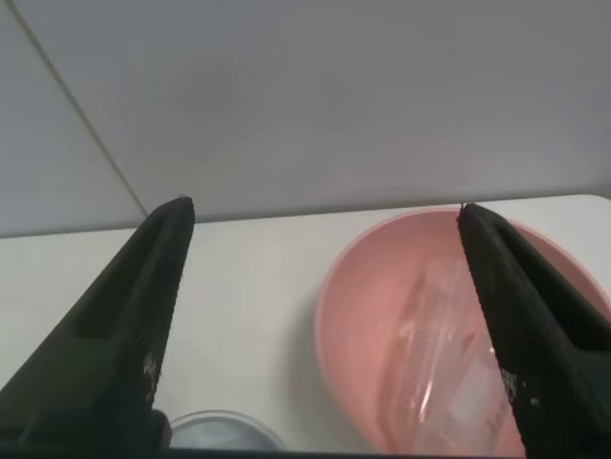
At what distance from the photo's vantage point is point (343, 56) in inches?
9.17

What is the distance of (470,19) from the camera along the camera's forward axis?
0.219 meters

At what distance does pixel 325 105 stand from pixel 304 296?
13.5 centimetres

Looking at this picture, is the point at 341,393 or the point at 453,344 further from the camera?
the point at 453,344

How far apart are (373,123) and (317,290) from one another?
0.124 metres

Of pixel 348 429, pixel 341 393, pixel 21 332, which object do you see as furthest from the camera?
pixel 21 332

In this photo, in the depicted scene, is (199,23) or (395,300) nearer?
(199,23)

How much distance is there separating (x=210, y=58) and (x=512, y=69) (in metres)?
0.174

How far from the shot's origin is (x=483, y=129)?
282 mm

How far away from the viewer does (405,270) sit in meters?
0.267

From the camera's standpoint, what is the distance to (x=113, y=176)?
30.8cm

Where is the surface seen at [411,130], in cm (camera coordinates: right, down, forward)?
(7.1, -6.6, 28.1)

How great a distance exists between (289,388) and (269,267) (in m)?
0.093

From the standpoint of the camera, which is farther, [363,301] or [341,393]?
[363,301]

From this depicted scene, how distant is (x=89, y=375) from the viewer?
66 millimetres

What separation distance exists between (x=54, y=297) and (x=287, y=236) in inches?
7.53

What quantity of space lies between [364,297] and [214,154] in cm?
14.3

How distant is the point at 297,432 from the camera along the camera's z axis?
0.252 meters

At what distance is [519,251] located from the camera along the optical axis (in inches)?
3.95

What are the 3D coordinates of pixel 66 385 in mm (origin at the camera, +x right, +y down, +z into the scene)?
(-38, 25, 64)

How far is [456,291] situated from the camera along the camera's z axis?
0.271 metres

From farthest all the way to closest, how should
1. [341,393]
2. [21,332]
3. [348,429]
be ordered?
1. [21,332]
2. [348,429]
3. [341,393]

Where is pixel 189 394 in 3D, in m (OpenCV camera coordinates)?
(-0.077, 0.109, 0.269)
